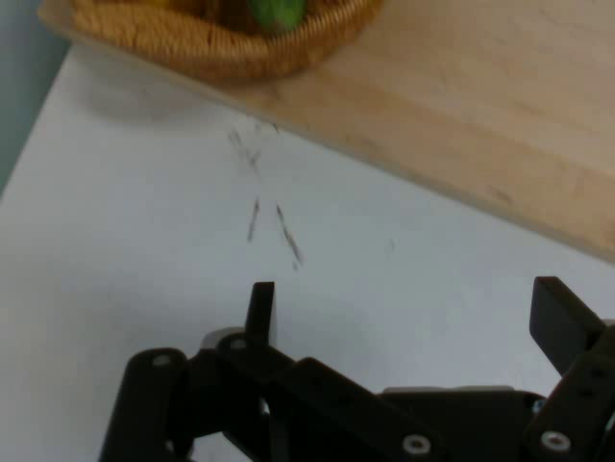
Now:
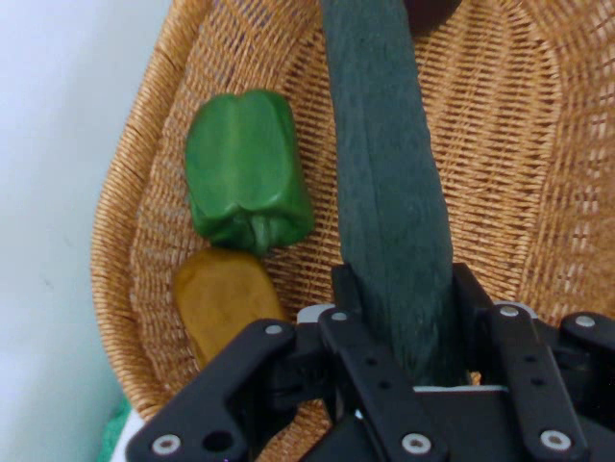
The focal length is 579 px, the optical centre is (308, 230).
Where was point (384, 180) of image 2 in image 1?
out of view
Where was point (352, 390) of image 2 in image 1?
on the gripper
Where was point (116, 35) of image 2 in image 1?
out of view
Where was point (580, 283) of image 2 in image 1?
out of view
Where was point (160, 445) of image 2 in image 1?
on the gripper
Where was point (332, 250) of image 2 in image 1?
out of view
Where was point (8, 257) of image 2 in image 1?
out of view
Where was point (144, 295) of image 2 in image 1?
out of view
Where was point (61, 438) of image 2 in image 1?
out of view
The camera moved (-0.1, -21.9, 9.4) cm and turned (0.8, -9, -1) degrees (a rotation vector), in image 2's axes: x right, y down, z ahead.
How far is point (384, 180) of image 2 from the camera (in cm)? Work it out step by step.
Same point in image 1: out of view, so can't triangulate
Depth by eye ≈ 18.1 cm
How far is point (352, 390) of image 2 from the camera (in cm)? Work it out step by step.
Same point in image 1: it moves with the camera, so can't triangulate
Depth by eye ≈ 11.4 cm
